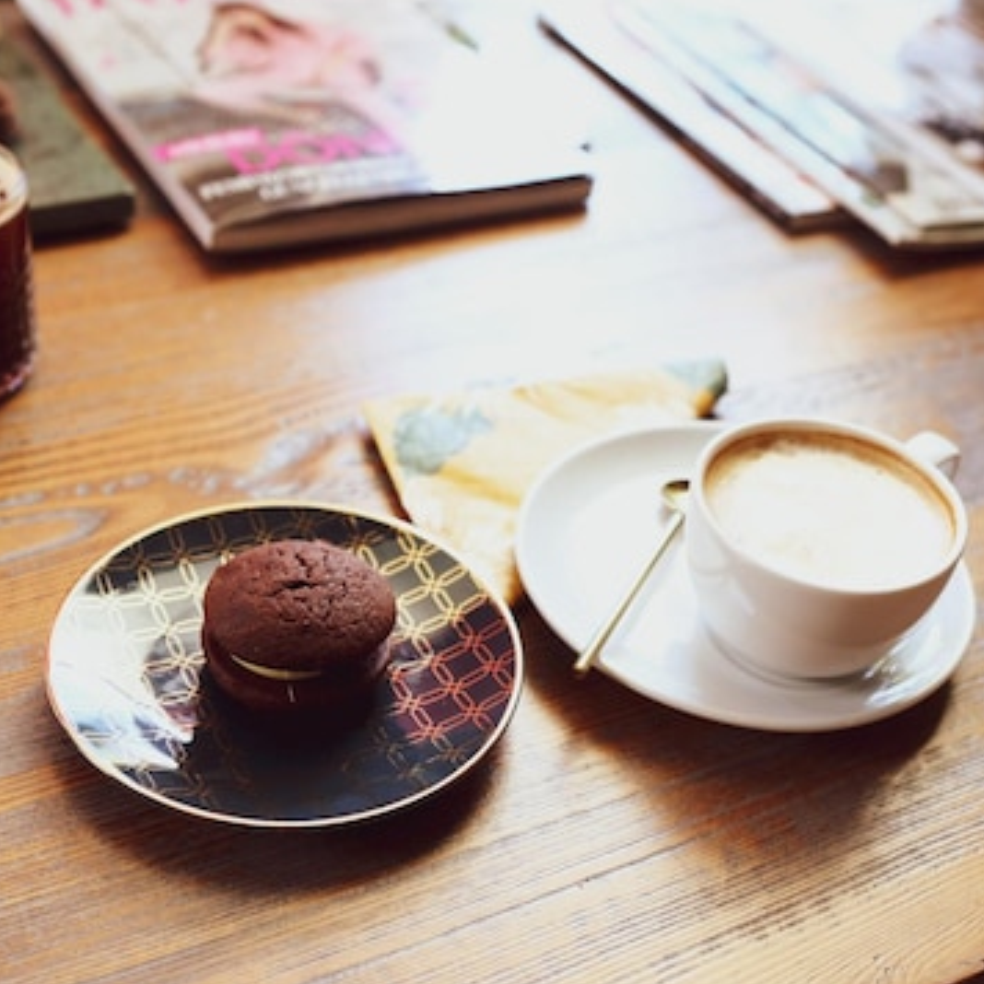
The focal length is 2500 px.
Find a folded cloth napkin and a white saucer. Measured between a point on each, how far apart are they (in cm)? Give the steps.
Folded cloth napkin: at (515, 446), depth ≈ 95.0 cm
White saucer: at (667, 628), depth ≈ 87.6 cm
Difference in the image plane ≈ 8.6 cm
Depth difference = 95.0 − 87.6 = 7.4 cm
Total distance = √(difference in the image plane² + depth difference²) = √(8.6² + 7.4²) = 11.3 cm
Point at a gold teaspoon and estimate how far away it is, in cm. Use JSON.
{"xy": [617, 615], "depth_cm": 85.9}
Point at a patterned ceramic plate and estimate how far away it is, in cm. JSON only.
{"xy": [230, 753], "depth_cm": 80.0}
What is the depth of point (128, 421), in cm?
94.5
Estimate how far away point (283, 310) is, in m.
1.020
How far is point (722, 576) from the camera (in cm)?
83.4
